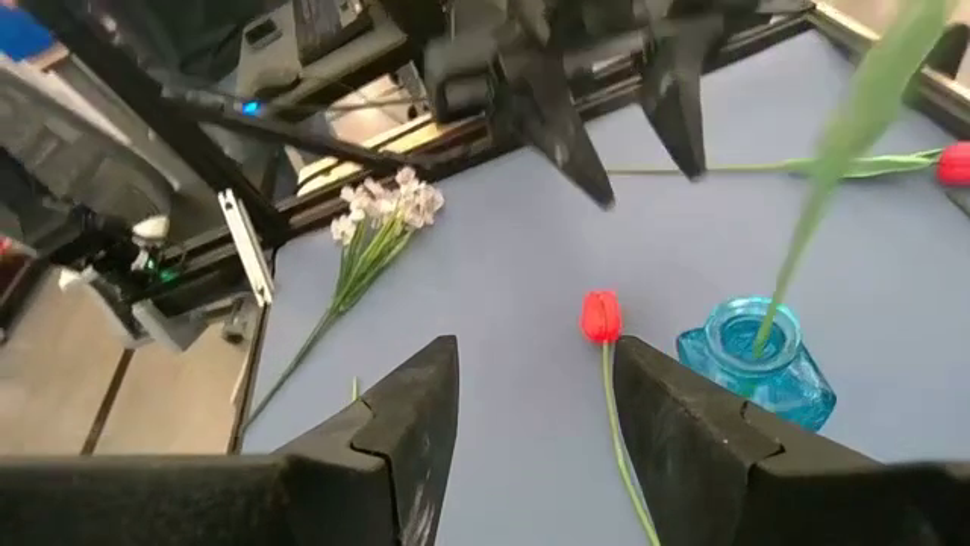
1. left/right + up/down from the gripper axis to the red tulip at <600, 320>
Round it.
Go 3 inches to the right and 5 inches down.
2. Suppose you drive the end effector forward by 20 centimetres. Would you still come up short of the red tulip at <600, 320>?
yep
